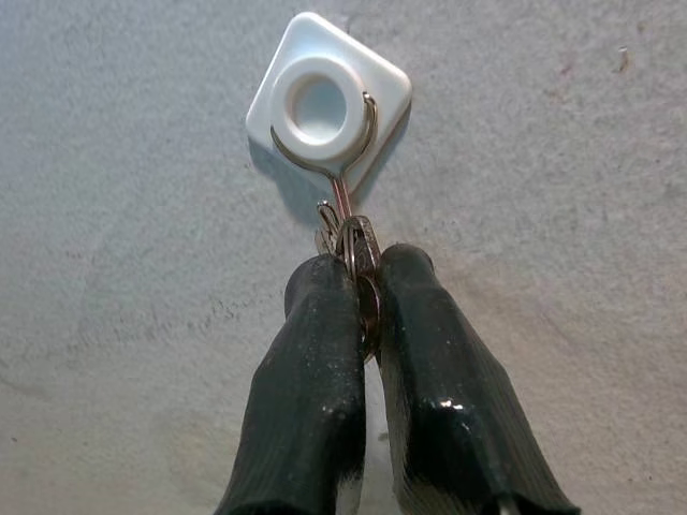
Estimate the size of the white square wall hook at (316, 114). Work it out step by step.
Physical size ≈ 3.9 cm
Opposite edges: (286, 162), (362, 45)
Apparent size = √((362 − 286)² + (162 − 45)²) = 140 px
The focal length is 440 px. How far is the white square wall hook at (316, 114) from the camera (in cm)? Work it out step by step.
Distance from the camera = focal length × physical size / apparent size = 440 × 3.9 / 140 = 12.3 cm
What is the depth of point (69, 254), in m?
0.18
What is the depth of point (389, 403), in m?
0.08
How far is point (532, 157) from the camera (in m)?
0.12
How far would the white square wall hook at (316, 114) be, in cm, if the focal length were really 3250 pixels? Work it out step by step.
Distance from the camera = focal length × physical size / apparent size = 3250 × 3.9 / 140 = 90.5 cm
